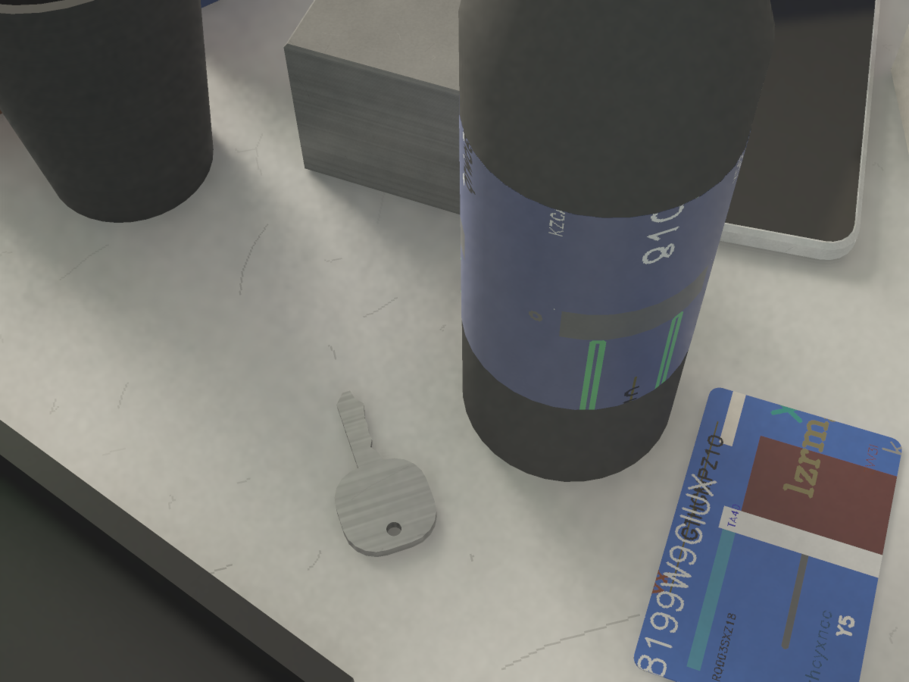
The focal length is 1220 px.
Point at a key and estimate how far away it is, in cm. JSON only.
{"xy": [380, 493], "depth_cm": 32.7}
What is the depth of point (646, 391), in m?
0.299
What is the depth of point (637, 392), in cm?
29.6
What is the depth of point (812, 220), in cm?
36.9
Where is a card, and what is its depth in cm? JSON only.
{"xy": [771, 549], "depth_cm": 32.0}
